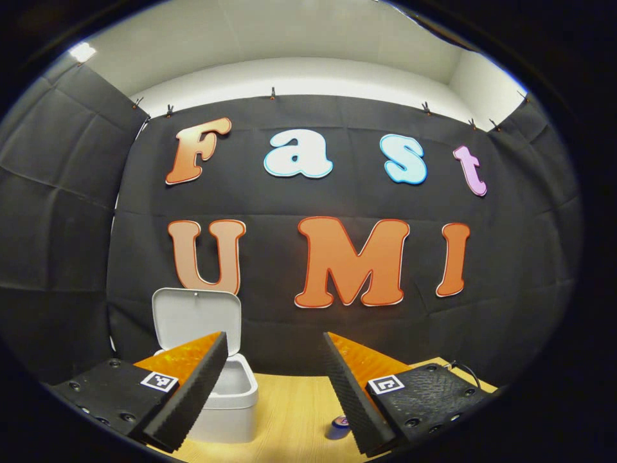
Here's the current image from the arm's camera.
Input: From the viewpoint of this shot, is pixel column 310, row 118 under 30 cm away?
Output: no
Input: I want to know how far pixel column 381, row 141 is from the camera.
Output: approximately 74 cm
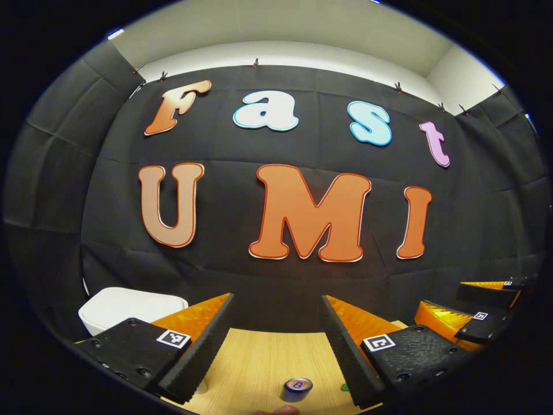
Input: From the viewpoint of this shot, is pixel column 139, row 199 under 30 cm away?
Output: no
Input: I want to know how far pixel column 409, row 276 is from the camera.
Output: approximately 55 cm
